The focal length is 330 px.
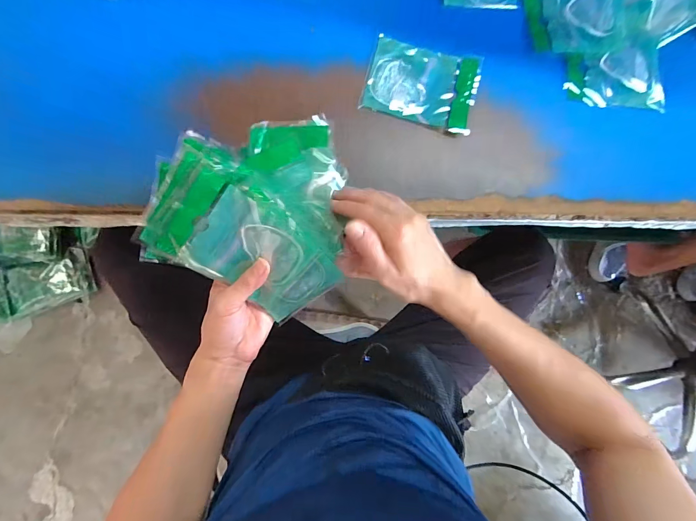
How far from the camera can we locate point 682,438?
1069 mm

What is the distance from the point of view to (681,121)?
467 mm

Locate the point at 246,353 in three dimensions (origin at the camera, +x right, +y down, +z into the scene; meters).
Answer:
(-0.112, 0.103, 0.370)

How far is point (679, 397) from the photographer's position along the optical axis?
3.707 ft

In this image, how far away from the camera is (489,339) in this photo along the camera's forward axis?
33.3 centimetres

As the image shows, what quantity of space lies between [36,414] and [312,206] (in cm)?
118.1

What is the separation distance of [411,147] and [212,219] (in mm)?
250

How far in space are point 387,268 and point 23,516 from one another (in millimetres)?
1367

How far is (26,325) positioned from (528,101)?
137.2 cm

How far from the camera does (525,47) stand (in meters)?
0.45

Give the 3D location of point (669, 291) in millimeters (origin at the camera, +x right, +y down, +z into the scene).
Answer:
(1210, 118, 1260)

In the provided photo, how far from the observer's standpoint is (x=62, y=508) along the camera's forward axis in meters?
0.97

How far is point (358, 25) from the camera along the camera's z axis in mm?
415

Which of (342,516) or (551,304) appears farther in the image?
(551,304)

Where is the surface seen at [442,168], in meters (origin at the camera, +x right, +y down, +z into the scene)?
(0.117, -0.115, 0.416)

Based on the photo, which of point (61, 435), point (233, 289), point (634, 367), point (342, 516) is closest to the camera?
point (342, 516)

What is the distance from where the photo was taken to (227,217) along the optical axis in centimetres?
32.3

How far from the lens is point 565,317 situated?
46.68 inches

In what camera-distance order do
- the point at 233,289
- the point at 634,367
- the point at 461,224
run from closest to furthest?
the point at 233,289 < the point at 461,224 < the point at 634,367

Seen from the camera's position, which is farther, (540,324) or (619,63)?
(540,324)

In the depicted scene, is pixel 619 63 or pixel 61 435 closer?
pixel 619 63

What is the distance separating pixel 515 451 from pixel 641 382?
17.66 inches

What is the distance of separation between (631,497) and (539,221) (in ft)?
0.97
